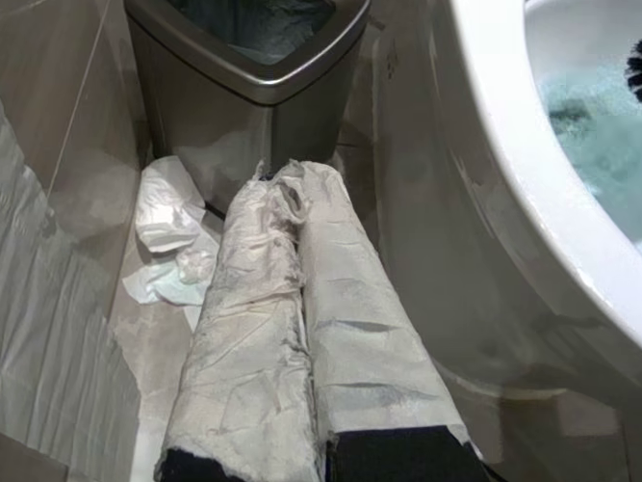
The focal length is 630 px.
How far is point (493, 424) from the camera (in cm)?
76.6
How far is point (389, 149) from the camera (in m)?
0.88
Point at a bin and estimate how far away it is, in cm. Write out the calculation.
Position in the image: (246, 12)
Opposite edges: (140, 78), (362, 32)
Apparent size = sqrt((362 - 140)**2 + (78 - 32)**2) = 227 px
Actual size ~ 24.8 cm
Depth = focal length * actual size / apparent size = 630 * 24.8 / 227 = 68.8 cm
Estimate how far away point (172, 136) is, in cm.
78.2
